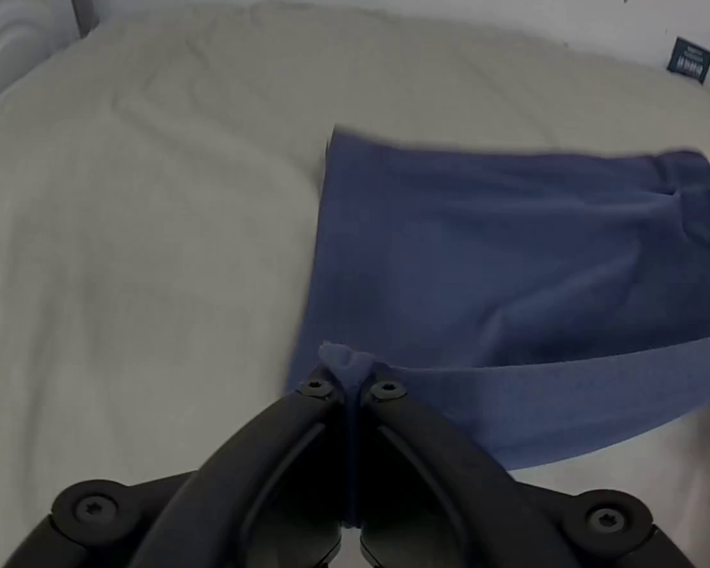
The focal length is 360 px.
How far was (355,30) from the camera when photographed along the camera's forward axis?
0.558 m

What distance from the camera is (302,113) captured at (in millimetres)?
362

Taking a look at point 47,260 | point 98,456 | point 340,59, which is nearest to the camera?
point 98,456

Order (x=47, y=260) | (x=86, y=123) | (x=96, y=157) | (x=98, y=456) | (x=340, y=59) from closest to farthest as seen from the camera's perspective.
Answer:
(x=98, y=456) → (x=47, y=260) → (x=96, y=157) → (x=86, y=123) → (x=340, y=59)

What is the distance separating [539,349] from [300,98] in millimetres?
358

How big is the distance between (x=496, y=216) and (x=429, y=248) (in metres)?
0.069

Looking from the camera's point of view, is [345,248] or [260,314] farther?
[345,248]

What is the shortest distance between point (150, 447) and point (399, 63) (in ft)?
1.773

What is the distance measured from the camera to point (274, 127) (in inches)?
13.48

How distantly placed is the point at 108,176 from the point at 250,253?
0.186 metres

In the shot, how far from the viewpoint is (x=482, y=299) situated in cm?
24.0

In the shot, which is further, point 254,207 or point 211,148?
point 211,148

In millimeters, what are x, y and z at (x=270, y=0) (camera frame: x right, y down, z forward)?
(-216, -678, 685)

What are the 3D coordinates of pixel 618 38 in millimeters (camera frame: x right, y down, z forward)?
(731, -619, 654)

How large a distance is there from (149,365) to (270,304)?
8.9 centimetres

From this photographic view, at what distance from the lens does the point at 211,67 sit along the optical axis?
433 millimetres

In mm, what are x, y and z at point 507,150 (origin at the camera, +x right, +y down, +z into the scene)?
(160, -134, 339)

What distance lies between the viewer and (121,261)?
243 mm

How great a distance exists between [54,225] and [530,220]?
41.9 centimetres

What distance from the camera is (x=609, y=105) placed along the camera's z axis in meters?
0.444

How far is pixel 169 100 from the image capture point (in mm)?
373

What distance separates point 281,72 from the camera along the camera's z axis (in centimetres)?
42.7

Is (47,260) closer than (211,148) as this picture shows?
Yes
